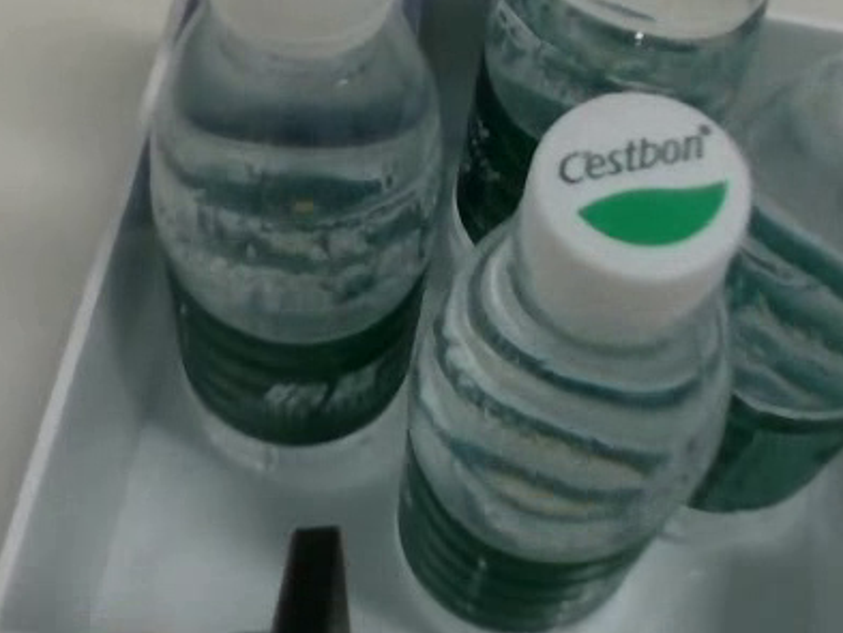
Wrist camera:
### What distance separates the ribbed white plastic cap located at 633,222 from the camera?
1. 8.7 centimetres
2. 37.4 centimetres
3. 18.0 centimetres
3.

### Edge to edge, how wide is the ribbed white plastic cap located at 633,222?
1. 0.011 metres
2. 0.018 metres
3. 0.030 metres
3.

